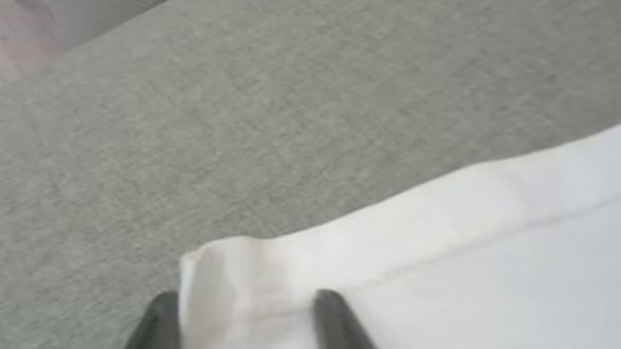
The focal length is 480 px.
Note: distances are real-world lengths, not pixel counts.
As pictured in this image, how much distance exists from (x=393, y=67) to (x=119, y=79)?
0.270ft

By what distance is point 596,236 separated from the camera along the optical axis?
4.39 inches

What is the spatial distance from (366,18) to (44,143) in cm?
10.4

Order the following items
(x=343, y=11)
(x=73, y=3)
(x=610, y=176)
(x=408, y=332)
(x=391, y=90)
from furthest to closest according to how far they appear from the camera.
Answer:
(x=73, y=3) > (x=343, y=11) > (x=391, y=90) > (x=610, y=176) > (x=408, y=332)

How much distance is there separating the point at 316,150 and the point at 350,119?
1.3 centimetres

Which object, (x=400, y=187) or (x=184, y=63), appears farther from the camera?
(x=184, y=63)

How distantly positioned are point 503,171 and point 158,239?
0.084 m

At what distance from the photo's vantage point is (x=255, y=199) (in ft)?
0.398

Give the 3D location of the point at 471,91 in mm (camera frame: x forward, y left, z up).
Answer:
(140, -42, 21)

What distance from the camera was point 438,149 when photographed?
12.9 centimetres

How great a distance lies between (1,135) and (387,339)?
0.127 meters

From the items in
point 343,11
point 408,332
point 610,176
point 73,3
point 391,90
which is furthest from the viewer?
point 73,3

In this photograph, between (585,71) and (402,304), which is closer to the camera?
(402,304)

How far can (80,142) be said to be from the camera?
0.136m

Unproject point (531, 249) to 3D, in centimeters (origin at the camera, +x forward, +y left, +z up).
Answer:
(11.0, -4.8, -1.7)

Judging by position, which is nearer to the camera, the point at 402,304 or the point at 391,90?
the point at 402,304

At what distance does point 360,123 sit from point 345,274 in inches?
1.75

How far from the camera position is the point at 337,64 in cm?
14.9

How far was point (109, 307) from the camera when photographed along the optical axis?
0.341 ft

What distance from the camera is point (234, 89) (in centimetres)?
14.6

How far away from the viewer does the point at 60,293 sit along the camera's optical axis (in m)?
0.106

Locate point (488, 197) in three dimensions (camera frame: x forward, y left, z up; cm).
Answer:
(11.8, -4.1, -0.6)

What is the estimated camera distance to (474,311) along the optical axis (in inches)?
4.04
